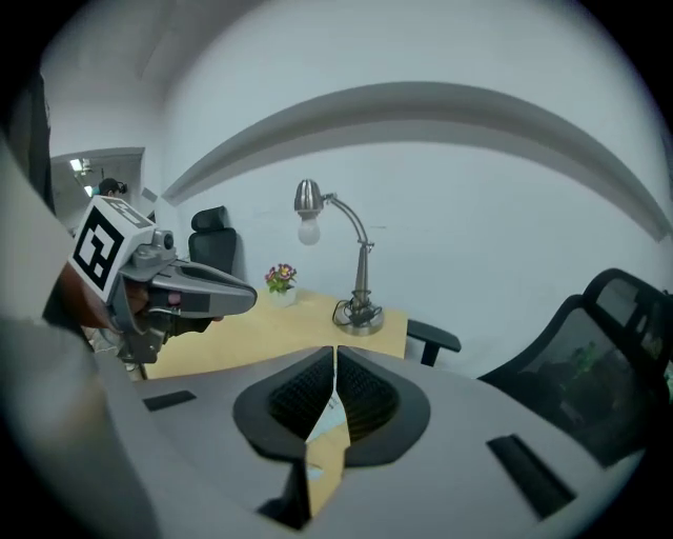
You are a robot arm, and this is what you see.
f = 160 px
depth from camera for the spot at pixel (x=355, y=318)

43.2 cm.

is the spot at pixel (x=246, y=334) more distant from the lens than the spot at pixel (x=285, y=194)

No.

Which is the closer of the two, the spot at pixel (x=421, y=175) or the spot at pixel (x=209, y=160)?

The spot at pixel (x=421, y=175).

